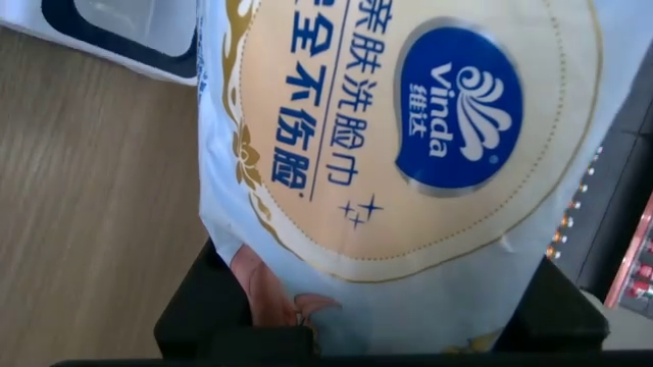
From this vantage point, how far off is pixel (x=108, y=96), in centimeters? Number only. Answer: 24.8
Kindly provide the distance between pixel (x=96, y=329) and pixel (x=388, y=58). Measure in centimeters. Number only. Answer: 37.3
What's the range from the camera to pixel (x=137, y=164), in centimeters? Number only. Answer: 28.2
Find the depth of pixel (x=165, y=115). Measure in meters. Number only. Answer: 0.286
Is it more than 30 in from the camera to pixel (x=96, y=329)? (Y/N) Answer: N
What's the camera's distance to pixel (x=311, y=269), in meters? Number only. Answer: 0.066
